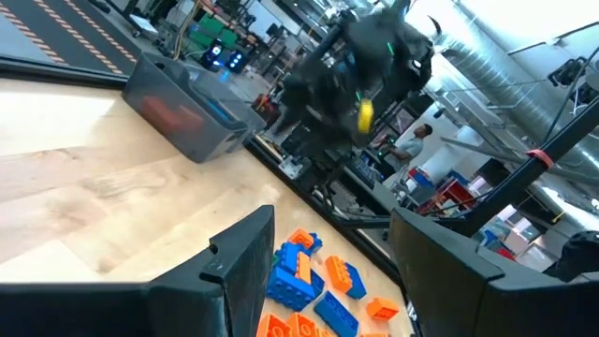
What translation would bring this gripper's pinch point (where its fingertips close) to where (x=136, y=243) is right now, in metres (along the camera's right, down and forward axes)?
(-0.175, 0.052, 0.191)

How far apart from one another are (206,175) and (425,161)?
4858 millimetres

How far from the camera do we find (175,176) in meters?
0.441

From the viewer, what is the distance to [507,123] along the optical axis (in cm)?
462.6

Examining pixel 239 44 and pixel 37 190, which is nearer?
pixel 37 190

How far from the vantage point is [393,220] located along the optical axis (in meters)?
0.100

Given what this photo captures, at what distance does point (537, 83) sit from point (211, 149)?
530.9cm

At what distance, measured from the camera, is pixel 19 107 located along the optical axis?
0.327 metres

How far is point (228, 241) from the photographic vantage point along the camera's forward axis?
7.7 cm

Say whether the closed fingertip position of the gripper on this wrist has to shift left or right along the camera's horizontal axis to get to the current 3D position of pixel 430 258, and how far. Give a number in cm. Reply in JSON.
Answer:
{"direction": "right", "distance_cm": 2.2}

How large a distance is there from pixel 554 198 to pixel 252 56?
5.019 metres

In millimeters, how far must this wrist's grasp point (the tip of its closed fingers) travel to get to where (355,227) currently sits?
706

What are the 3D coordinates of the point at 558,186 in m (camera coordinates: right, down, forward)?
(3.834, 0.221, 4.490)

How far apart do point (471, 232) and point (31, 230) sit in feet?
2.676

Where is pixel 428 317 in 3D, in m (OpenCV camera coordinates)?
(0.033, 0.038, 0.079)

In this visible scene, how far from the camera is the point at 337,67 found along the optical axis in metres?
0.417

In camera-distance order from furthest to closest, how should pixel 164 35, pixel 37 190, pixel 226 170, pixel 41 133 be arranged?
pixel 164 35
pixel 226 170
pixel 41 133
pixel 37 190

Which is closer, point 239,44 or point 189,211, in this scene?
point 189,211

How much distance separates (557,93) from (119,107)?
5484 mm

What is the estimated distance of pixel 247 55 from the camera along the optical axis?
4.519 m

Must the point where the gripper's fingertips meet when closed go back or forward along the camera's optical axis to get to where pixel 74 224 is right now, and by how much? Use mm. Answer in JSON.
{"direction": "forward", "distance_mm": 159}

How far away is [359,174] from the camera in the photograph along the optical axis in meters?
1.337

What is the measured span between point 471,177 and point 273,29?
3780 millimetres

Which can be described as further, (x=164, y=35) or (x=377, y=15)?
(x=164, y=35)

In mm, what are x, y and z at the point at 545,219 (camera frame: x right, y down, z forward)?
(3665, 716, 4523)

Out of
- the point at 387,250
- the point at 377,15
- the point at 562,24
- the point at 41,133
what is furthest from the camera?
the point at 562,24

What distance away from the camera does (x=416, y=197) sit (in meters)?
4.590
